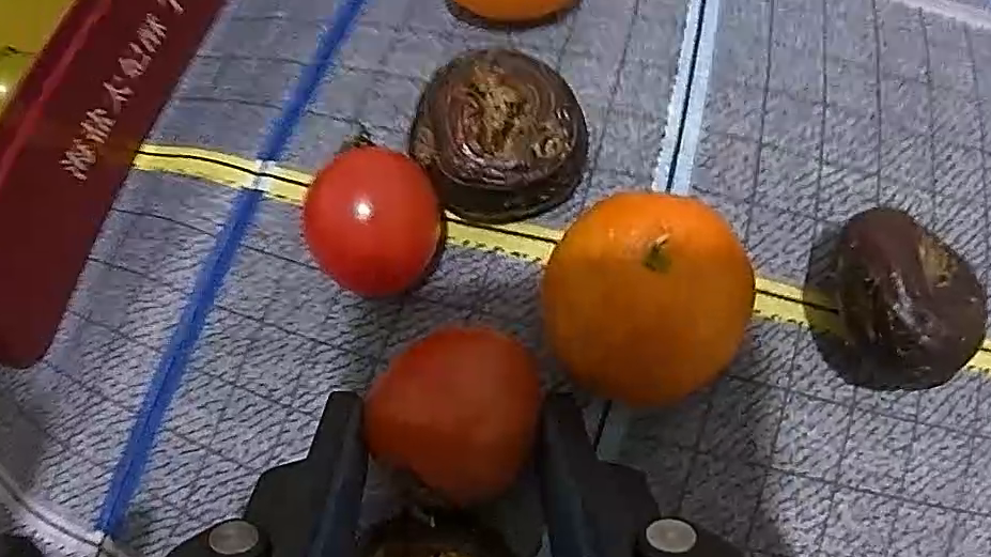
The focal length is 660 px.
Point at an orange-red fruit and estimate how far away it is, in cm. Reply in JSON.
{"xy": [450, 414], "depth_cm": 10.3}
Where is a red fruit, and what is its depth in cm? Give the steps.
Pixel: (373, 216)
Edge pixels: (341, 285), (405, 156)
Span in the image = √((405 − 341)² + (285 − 156)²) = 144 px
Physical span ≈ 3.0 cm
Distance = focal length × physical span / span in the image = 660 × 3.0 / 144 = 13.8 cm
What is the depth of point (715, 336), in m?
0.107
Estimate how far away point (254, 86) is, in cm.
18.8
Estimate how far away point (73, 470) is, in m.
0.148
